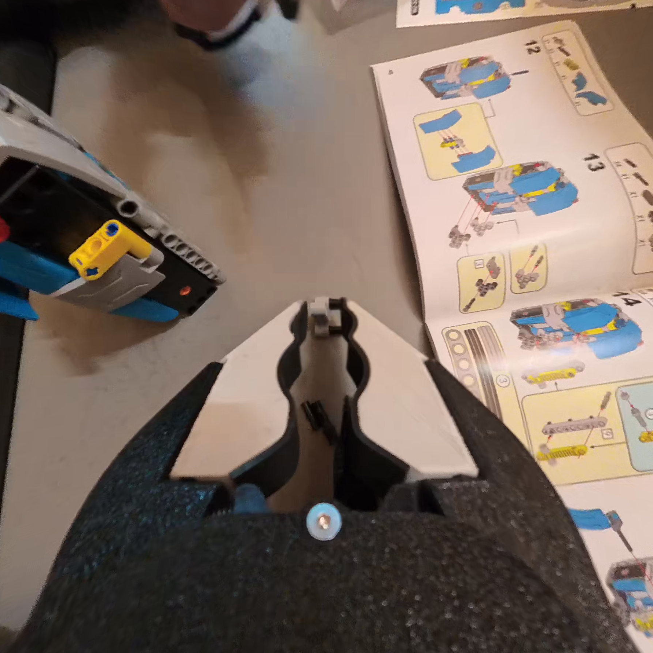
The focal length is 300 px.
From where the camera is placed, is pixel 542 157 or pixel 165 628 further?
pixel 542 157

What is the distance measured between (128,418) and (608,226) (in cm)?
27.8

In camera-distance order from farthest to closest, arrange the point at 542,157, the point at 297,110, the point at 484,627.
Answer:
1. the point at 297,110
2. the point at 542,157
3. the point at 484,627

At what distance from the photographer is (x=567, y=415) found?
0.445 feet

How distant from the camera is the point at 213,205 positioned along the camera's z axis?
19.9 centimetres

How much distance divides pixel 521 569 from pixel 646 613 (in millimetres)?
158

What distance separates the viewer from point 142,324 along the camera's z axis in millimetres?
186

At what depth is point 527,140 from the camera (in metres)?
0.17

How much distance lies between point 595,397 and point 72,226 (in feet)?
0.73

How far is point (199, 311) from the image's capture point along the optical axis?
0.603ft

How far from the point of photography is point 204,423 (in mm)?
74

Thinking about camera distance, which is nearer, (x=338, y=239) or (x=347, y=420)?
(x=347, y=420)

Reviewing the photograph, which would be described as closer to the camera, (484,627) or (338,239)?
(484,627)

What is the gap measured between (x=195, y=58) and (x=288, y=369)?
0.879 ft

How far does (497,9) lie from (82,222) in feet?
0.94

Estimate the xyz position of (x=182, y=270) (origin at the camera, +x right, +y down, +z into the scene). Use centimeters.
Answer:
(-7.4, -2.8, 15.1)

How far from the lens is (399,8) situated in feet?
0.70

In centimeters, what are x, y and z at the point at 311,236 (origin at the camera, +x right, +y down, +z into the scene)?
(-1.0, -5.6, 18.6)

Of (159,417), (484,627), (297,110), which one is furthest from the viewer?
(297,110)

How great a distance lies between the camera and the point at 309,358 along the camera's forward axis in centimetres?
16.9

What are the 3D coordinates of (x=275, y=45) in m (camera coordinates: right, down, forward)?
(-0.038, -0.206, 0.221)

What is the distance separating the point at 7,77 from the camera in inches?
8.73

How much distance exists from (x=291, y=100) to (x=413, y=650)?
0.872 ft
